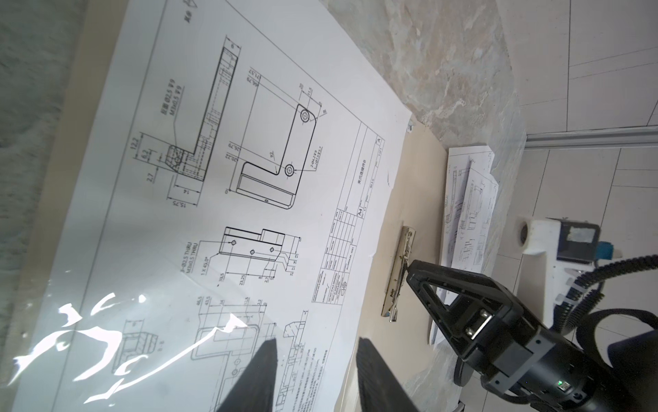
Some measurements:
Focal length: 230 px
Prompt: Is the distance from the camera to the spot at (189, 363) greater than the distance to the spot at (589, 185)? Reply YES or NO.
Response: NO.

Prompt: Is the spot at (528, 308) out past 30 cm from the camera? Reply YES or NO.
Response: NO.

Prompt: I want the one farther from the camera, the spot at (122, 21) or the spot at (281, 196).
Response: The spot at (281, 196).

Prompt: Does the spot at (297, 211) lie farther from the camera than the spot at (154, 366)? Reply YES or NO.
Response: YES.

